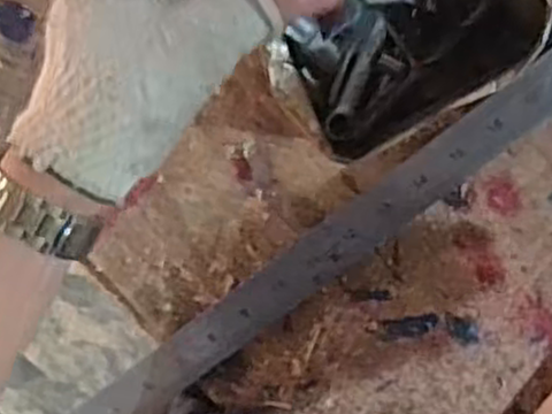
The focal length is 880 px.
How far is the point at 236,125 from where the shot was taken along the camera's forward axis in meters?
0.490

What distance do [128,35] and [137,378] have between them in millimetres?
252

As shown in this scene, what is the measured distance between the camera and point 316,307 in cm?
50.7

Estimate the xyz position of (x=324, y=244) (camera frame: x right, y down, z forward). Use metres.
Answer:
(0.028, 0.021, 0.488)

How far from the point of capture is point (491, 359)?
51.0cm

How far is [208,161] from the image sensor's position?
1.626 feet

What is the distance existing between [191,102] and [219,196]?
0.157 m

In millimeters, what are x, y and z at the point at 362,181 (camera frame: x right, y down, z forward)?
(50, -15, 493)

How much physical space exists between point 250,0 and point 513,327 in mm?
270

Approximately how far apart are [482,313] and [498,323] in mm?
12

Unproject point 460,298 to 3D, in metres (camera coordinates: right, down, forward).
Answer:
(0.107, 0.053, 0.503)

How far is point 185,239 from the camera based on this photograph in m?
0.504

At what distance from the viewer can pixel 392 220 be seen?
486 millimetres

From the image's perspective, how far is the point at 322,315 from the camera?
1.666ft

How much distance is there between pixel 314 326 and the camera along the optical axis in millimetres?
509

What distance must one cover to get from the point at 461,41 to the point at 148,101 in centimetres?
18.3

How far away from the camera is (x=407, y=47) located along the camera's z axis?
456 millimetres
